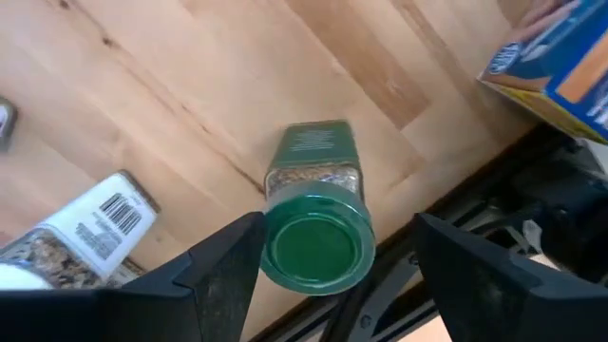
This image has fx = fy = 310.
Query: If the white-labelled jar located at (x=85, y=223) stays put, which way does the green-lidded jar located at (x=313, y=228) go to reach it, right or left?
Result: left
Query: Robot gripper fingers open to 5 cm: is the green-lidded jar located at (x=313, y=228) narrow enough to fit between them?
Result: yep
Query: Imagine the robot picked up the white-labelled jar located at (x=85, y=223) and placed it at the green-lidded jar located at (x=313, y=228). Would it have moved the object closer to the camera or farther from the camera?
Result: closer
